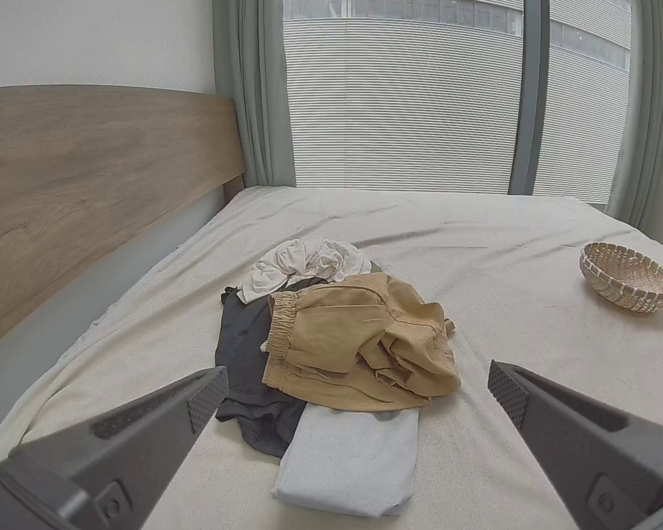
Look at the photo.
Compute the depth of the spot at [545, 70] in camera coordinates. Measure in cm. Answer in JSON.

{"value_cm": 103.5}

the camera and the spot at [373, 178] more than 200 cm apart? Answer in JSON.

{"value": false}

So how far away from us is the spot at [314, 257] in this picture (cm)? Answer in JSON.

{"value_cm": 63.9}

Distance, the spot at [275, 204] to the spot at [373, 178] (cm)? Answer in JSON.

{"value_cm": 62.8}

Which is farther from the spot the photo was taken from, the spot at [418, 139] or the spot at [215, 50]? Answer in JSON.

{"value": "spot at [418, 139]"}

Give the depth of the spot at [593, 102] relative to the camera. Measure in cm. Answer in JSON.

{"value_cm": 107.5}

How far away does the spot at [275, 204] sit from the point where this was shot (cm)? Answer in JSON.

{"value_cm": 115.8}

